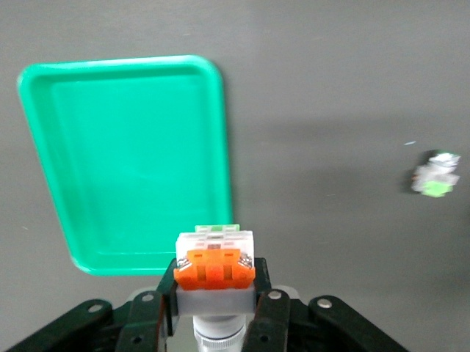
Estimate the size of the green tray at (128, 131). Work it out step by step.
True size: about 33.0 cm
Opposite edges: (119, 59), (133, 274)
Apparent size = sqrt((133 - 119)^2 + (274 - 59)^2) = 215 px
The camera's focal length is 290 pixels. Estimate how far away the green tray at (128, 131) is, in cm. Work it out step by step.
Depth = focal length * true size / apparent size = 290 * 33.0 / 215 = 44.5 cm
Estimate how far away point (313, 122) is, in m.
0.396
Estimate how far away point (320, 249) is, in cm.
47.3
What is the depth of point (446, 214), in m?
0.442
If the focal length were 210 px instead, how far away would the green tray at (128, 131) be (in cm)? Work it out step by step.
Depth = focal length * true size / apparent size = 210 * 33.0 / 215 = 32.2 cm
